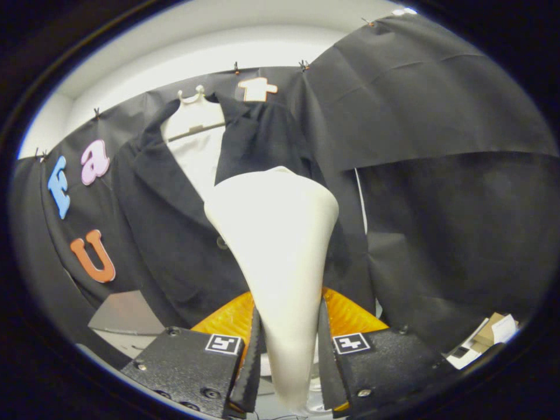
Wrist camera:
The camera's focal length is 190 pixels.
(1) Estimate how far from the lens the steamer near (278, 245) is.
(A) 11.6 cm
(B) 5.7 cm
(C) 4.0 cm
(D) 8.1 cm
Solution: (A) 11.6 cm
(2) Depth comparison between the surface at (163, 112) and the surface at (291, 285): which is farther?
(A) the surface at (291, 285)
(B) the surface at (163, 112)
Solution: (B) the surface at (163, 112)
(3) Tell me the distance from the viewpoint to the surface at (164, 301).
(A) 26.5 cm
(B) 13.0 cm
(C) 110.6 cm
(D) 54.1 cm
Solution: (A) 26.5 cm
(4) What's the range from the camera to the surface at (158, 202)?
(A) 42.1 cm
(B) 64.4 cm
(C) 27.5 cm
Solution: (C) 27.5 cm
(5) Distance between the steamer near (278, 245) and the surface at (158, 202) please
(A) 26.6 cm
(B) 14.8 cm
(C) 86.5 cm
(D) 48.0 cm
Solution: (A) 26.6 cm
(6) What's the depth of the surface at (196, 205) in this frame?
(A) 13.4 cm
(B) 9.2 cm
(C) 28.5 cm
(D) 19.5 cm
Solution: (C) 28.5 cm
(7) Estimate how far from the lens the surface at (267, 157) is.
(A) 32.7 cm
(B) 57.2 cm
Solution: (A) 32.7 cm
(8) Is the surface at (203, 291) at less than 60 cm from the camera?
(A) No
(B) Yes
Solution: (B) Yes
